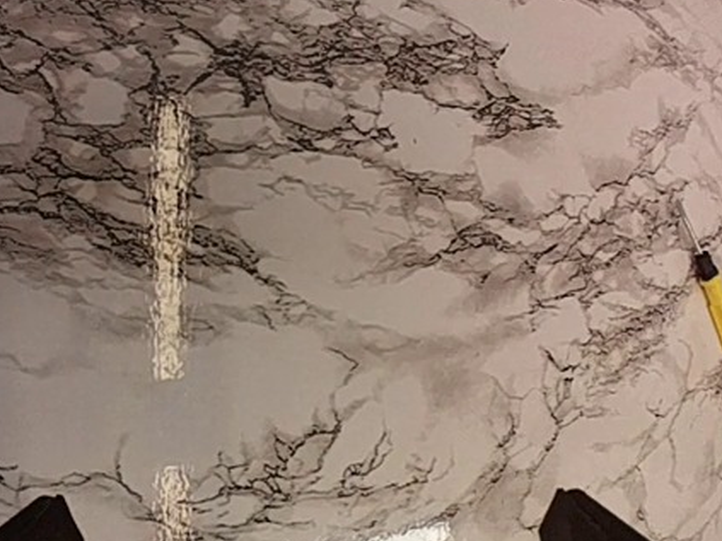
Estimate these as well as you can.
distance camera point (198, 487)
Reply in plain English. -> I'd say 214 mm.
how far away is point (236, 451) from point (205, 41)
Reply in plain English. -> About 174 mm apart.
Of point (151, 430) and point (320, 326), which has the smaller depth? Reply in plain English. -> It looks like point (151, 430) is nearer.
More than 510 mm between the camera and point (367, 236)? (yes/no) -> no
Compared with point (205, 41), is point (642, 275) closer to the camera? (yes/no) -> no
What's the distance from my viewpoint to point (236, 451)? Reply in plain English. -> Estimated at 222 mm.
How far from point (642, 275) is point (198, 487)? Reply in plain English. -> Roughly 300 mm.
